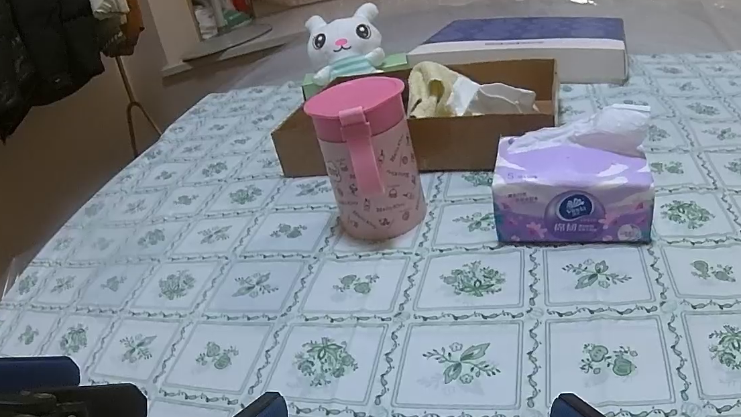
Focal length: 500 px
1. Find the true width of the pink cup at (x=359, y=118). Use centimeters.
My estimate is 8.2 cm.
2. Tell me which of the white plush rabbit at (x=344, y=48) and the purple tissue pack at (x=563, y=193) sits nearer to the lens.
Closer: the purple tissue pack
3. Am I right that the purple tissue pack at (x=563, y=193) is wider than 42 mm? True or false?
true
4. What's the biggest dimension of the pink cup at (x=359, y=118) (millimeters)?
It's 160 mm long.
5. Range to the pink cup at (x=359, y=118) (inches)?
15.7 in or so.
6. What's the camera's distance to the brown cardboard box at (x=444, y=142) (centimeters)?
Estimated at 53.5 cm.
